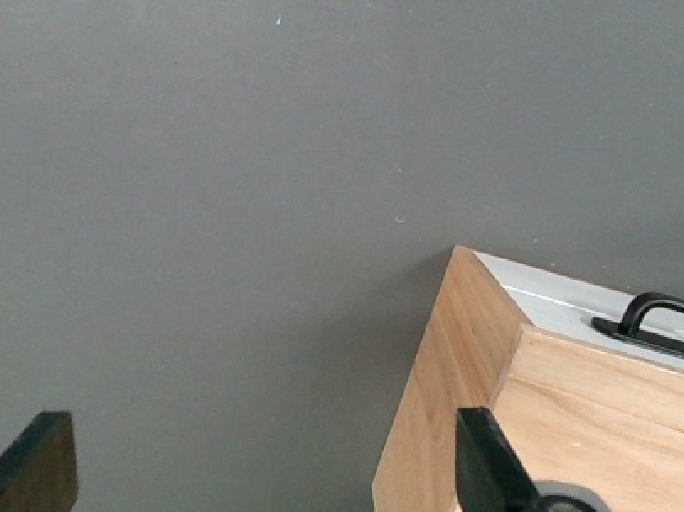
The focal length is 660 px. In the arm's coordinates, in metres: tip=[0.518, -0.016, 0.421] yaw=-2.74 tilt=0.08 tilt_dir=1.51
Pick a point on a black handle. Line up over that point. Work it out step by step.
Black handle: pixel (627, 329)
Going straight down, the gripper lands at: (313, 200)
Gap right in the image ≈ 0.213 m
Gap up in the image ≈ -0.066 m
Image right, in the arm's axes = (cos(yaw), sin(yaw)) = (cos(-2.74), sin(-2.74)) = (-0.920, -0.391)
Image up, in the arm's axes = (-sin(yaw), cos(yaw)) = (0.391, -0.920)
Move = gap right × image right + gap up × image up = 0.213 × (-0.920, -0.391) + (-0.066) × (0.391, -0.920) = (-0.222, -0.023) m
New position = tip + move = (0.518, -0.016) + (-0.222, -0.023) = (0.296, -0.039) m
Distance to move = √((-0.222)² + (-0.023)²) = 0.223 m
Lined up to begin with (within 0.02 m)? 0.223 ≥ 0.02, so no
